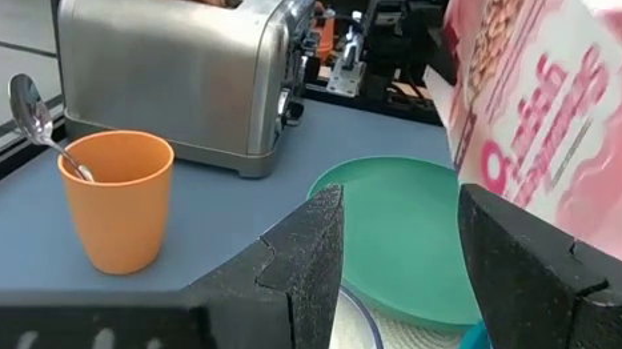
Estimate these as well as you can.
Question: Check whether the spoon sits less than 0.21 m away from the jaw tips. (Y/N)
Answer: N

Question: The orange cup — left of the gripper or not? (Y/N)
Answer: Y

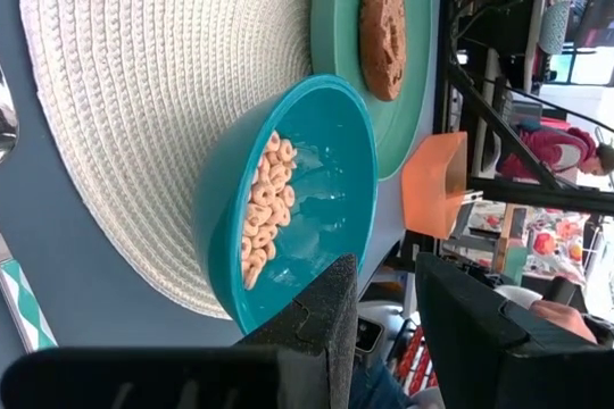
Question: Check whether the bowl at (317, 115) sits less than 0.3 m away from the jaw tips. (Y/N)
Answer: Y

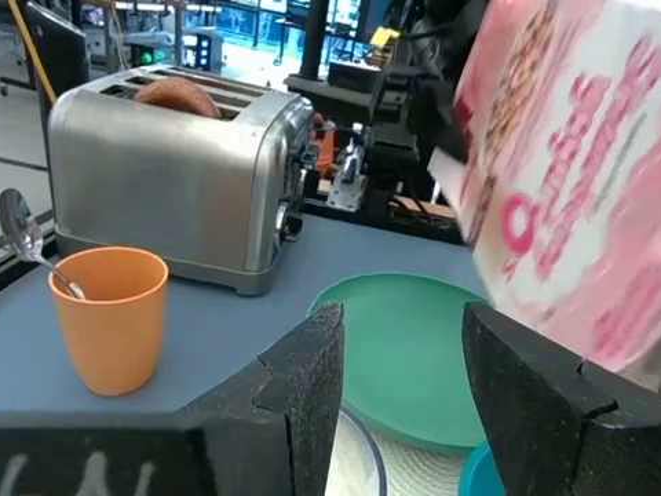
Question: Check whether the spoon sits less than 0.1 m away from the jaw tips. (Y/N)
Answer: N

